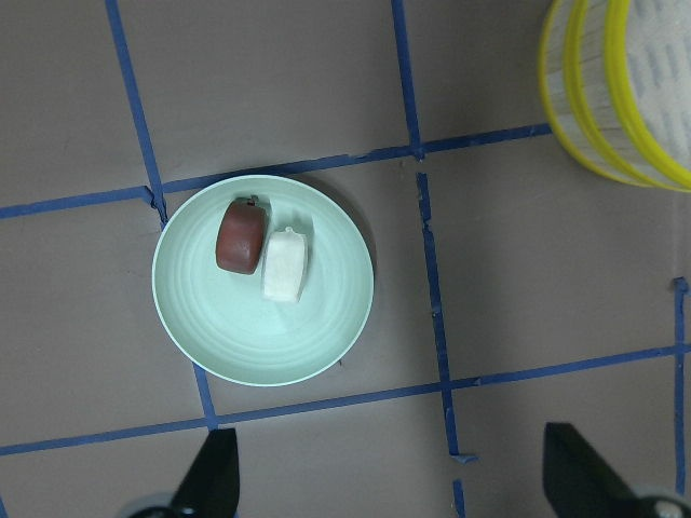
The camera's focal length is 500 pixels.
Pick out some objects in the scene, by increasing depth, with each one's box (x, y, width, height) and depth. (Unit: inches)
- yellow and white basket: [539, 0, 152, 191]; 13.4 in
- dark red plastic object: [216, 199, 50, 75]; 16.7 in
- white plastic object: [262, 227, 46, 76]; 16.8 in
- light green plate: [152, 176, 222, 210]; 18.9 in

